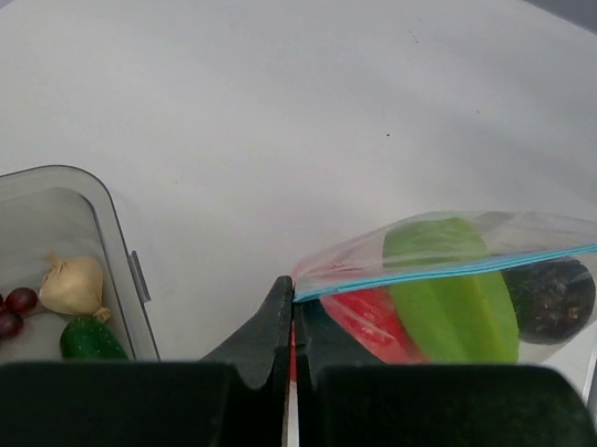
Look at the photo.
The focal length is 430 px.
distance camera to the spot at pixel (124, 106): 44.2 cm
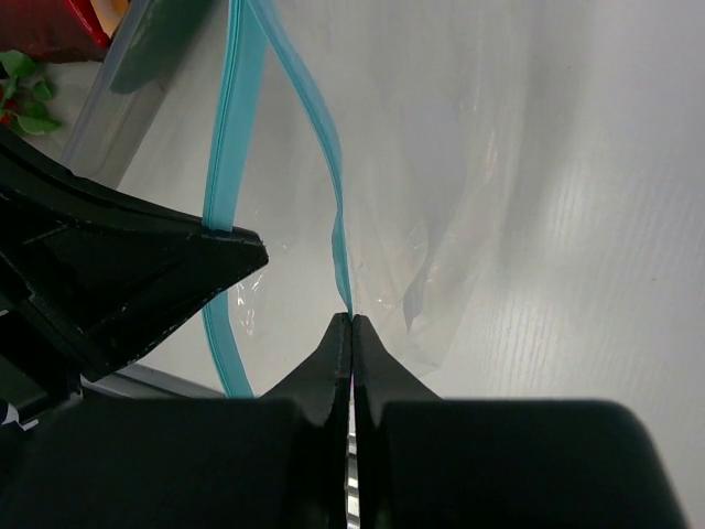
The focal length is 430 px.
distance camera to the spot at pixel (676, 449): 27.6 cm
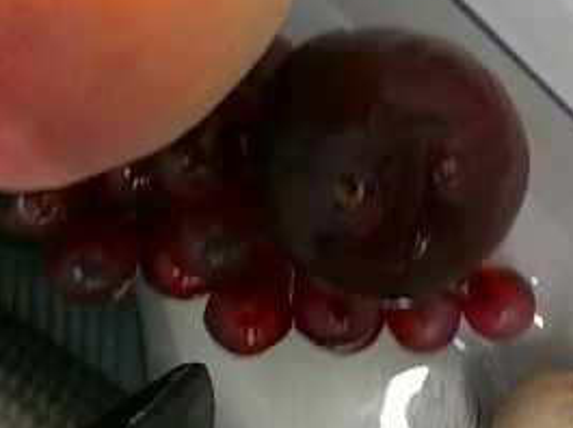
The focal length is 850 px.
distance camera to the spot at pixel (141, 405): 12.6 cm
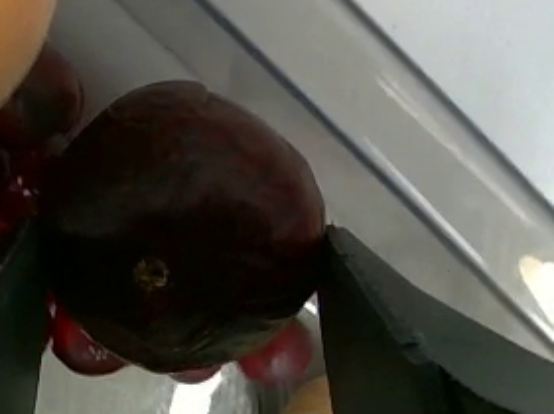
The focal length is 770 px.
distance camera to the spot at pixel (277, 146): 13.6 cm
